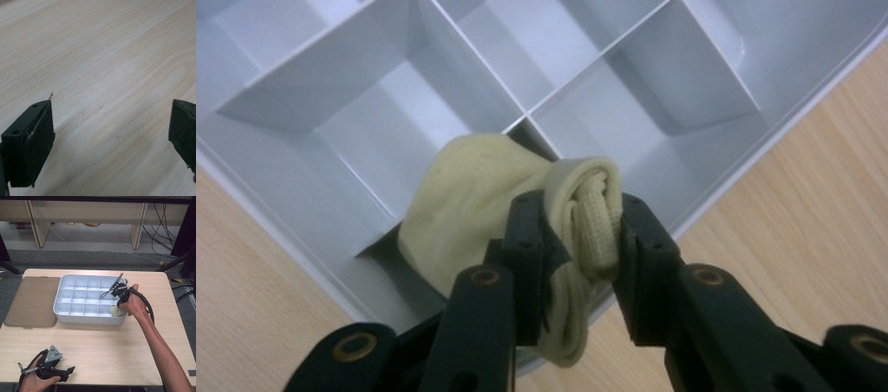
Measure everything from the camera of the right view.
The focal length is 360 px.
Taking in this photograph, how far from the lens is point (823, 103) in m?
0.219

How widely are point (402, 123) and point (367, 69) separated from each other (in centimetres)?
2.8

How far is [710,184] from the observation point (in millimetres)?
124

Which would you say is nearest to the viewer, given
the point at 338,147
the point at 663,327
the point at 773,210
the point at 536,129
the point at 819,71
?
the point at 663,327

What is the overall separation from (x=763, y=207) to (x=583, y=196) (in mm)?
171

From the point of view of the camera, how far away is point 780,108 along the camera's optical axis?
0.447ft

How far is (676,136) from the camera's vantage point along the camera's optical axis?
0.627 ft

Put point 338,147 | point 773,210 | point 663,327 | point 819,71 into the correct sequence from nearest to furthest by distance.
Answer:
point 663,327 < point 819,71 < point 338,147 < point 773,210

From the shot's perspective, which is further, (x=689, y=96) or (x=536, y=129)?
(x=689, y=96)

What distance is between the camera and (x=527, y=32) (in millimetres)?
181

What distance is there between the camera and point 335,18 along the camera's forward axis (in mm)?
164

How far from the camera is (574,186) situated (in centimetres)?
9.3

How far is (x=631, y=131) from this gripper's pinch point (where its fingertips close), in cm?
9.8

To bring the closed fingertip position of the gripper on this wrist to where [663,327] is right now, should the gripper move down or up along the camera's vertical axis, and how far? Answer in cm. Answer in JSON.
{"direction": "down", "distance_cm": 2.2}

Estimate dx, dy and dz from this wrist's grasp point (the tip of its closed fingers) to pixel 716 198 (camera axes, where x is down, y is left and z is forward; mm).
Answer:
(-6, -48, 3)

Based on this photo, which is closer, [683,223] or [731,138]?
[683,223]

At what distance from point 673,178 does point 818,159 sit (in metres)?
0.131

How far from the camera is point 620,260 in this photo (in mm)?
86

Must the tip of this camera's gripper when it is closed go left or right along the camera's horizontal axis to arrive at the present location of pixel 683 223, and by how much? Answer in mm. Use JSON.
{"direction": "right", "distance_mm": 37}

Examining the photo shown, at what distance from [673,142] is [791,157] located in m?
0.085

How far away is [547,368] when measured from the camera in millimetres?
187

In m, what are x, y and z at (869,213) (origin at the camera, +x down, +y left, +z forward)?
(0.011, -0.211, 0.227)

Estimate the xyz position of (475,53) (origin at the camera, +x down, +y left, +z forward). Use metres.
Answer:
(-0.049, 0.022, 0.121)

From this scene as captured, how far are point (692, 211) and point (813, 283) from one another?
0.166 meters

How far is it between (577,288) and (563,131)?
4.44 inches

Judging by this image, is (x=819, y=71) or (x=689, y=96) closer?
(x=819, y=71)

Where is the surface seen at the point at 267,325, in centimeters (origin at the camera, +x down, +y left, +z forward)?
(6.0, 12.6, 16.2)
